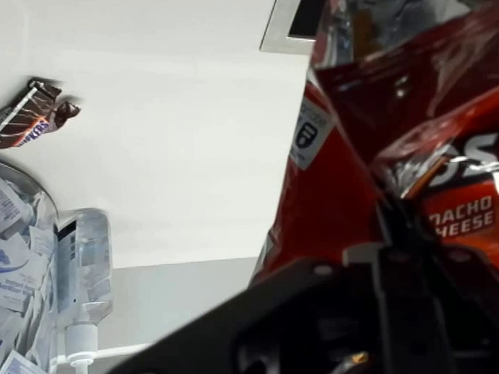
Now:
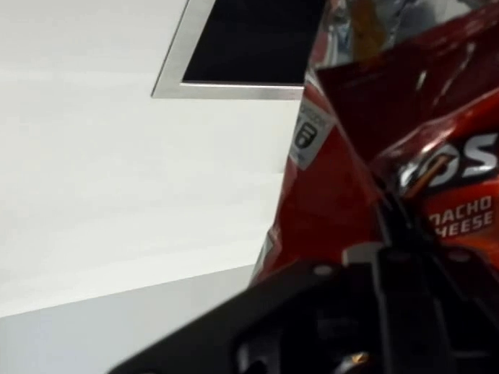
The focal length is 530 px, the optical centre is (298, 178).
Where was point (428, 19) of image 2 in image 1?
moved
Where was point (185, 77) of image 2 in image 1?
[291, 30]
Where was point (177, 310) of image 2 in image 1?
hidden
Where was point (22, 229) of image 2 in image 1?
[144, 178]
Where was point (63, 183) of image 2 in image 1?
[180, 134]
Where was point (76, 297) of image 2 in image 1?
[192, 257]
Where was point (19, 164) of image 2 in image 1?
[142, 111]
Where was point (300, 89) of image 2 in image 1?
hidden
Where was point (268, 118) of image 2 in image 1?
hidden
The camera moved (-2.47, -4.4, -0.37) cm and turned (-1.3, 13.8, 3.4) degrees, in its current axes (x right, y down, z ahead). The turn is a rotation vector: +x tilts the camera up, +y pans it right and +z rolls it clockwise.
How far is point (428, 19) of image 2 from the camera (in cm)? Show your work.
Same point in image 1: it moved, so can't triangulate
Depth: about 14.3 cm
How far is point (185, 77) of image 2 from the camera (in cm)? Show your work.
Same point in image 1: (291, 30)
Lens distortion: small
Without the rotation = (291, 30) rotated by (1.3, -13.8, -3.4) degrees = (150, 16)
Parallax in y = 16 - 77 = -61 px
Pixels from centre = 16 - 178 = -162 px
Depth = (focal length * move down - pixels from centre * move ahead) / parallax = (530 * (-4.4) - (-162) * (-0.37)) / (-61) = (-2332 - 59.94) / (-61) = -2391.94 / (-61) = 39.2 cm
